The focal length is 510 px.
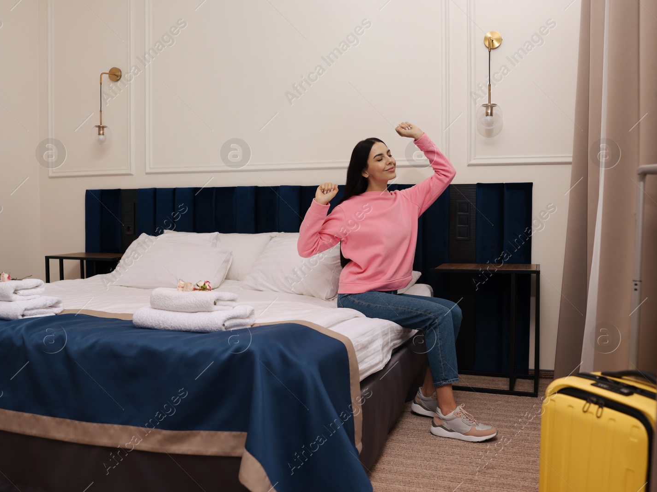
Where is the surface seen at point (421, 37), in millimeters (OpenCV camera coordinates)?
(579, -1297, 3194)

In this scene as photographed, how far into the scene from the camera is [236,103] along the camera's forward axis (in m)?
3.59

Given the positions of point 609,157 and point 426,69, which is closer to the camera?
point 609,157

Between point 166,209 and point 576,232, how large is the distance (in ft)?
8.77

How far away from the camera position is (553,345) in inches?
120

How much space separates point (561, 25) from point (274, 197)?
6.59 ft

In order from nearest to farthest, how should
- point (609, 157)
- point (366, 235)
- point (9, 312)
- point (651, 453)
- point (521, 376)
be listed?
point (651, 453), point (609, 157), point (9, 312), point (366, 235), point (521, 376)

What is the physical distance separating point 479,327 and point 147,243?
2.16 m

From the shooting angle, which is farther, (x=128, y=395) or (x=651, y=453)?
(x=128, y=395)

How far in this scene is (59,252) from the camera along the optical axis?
4.16 m

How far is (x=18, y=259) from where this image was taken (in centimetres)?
399

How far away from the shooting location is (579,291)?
2178 millimetres

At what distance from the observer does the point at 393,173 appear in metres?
2.58

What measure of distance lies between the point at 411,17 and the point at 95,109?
2450mm

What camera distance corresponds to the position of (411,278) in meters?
2.56

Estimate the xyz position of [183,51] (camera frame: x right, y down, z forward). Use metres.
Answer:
(-1.05, -1.40, 3.70)

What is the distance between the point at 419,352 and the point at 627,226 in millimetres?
1276

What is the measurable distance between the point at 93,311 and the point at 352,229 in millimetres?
1180

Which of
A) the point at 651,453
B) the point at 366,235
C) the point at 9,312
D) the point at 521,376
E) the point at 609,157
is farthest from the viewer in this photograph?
the point at 521,376

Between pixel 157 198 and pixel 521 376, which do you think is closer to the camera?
pixel 521 376

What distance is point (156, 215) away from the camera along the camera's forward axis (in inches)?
147

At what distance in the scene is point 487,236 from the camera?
306cm

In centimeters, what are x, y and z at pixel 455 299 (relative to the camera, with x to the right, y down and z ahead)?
(78, 33, 314)
